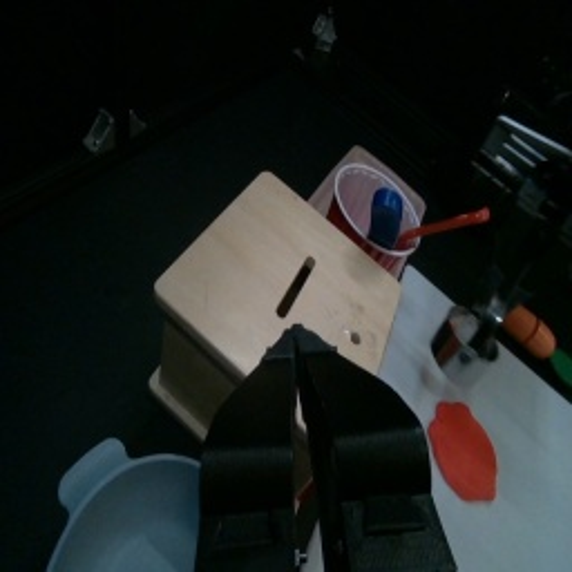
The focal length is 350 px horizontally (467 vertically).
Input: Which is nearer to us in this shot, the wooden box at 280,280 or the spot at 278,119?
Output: The wooden box at 280,280.
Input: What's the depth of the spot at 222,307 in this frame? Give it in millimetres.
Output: 230 millimetres.
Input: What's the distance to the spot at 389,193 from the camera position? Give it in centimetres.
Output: 27.7 centimetres.
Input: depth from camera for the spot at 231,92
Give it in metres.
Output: 0.554 metres.
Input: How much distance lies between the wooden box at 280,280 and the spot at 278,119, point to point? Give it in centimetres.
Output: 37.6 centimetres.
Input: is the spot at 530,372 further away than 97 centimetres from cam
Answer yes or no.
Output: No.
